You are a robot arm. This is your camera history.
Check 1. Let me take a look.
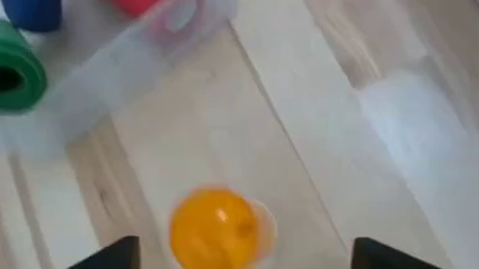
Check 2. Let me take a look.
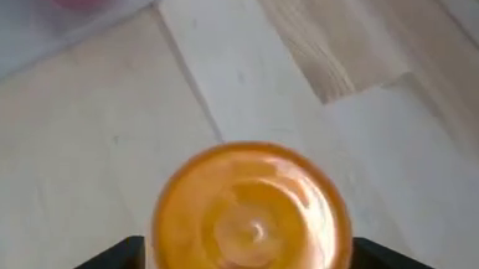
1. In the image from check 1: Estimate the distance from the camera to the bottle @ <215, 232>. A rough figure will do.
15 cm
